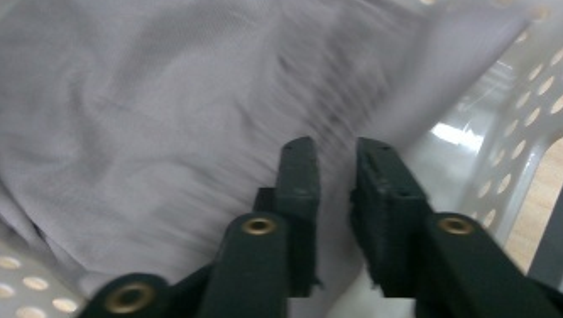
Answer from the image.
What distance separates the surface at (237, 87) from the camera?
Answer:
18 cm
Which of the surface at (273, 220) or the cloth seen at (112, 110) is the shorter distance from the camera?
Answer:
the surface at (273, 220)
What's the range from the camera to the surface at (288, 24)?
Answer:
18 cm
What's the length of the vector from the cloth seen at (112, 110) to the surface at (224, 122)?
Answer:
6 cm
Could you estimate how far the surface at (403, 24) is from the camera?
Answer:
17 cm
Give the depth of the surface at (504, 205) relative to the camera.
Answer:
13 cm
